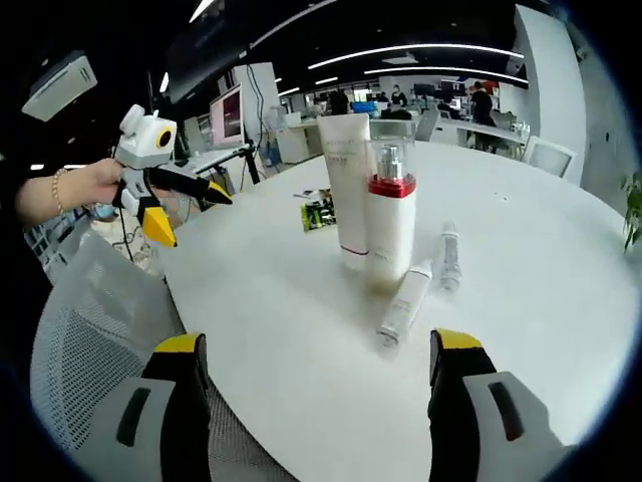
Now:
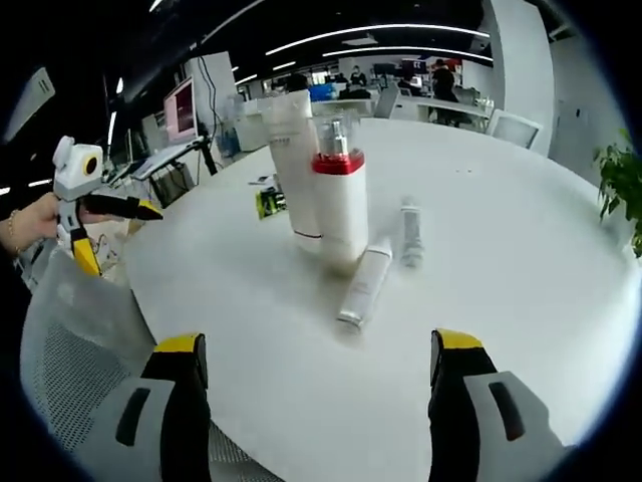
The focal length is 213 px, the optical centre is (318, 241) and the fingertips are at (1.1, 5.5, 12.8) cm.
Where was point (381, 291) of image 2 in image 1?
[419, 309]
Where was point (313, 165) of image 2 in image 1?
[369, 186]
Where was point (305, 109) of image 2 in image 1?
[364, 132]
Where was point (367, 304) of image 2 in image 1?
[406, 321]
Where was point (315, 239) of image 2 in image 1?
[361, 256]
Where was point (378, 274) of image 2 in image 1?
[418, 294]
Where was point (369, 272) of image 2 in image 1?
[410, 291]
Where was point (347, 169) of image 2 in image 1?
[401, 193]
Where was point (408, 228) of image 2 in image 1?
[448, 252]
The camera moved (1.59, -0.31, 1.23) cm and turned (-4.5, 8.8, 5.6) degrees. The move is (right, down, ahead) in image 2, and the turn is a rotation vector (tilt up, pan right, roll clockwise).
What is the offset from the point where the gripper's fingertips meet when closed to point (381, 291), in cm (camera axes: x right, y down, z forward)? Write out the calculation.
Same point in image 1: (419, 309)
Lens distortion: too large to triangulate
Depth by eye ≈ 21.1 cm
Right of the camera ≈ 6.6 cm
Down from the camera ≈ 5.1 cm
From the fingertips = (right, down, depth) - fingertips = (6.6, 5.1, 21.1) - (1.1, 5.5, 12.8) = (5.5, -0.4, 8.3) cm
Between the fingers? no
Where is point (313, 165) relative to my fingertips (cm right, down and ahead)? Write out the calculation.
Same point in image 1: (369, 186)
Lens distortion: too large to triangulate
Depth by eye ≈ 16.8 cm
Right of the camera ≈ -0.4 cm
Down from the camera ≈ -6.3 cm
From the fingertips = (right, down, depth) - fingertips = (-0.4, -6.3, 16.8) - (1.1, 5.5, 12.8) = (-1.5, -11.8, 4.0) cm
Between the fingers? no
